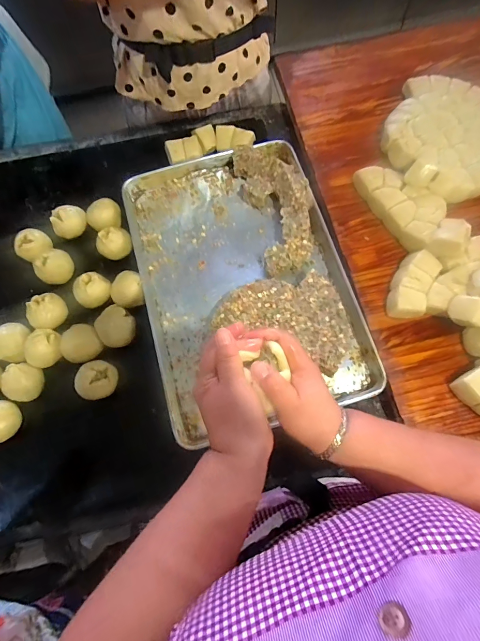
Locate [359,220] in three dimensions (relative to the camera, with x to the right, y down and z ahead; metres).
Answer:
(0.259, -0.216, 0.745)

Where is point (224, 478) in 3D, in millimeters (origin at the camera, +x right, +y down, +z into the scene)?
(-14, 136, 297)

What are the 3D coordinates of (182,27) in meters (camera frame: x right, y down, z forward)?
(-0.110, -0.559, 0.655)

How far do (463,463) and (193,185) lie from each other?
748mm

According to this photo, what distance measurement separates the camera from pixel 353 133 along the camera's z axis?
819 millimetres

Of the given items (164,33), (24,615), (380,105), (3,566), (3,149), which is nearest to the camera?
(24,615)

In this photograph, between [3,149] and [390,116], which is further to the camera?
[3,149]

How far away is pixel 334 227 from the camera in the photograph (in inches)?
29.39

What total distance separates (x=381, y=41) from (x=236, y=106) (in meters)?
0.467

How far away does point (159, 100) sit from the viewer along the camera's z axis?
793 millimetres

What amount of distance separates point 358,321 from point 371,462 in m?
0.392

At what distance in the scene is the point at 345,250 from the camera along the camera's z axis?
0.721 m

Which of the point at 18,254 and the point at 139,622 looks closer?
the point at 139,622

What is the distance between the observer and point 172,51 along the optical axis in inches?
27.41

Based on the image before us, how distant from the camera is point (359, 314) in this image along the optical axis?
2.218 feet

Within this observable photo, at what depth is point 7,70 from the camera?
2.683 ft

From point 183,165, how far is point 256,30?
334 mm

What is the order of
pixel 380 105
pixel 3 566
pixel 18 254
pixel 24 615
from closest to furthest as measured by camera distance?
1. pixel 24 615
2. pixel 18 254
3. pixel 380 105
4. pixel 3 566

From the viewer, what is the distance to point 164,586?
264mm

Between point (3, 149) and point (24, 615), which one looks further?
point (3, 149)

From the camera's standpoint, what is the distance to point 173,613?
259 millimetres

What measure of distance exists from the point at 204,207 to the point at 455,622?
30.95 inches

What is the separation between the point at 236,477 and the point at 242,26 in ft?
2.795
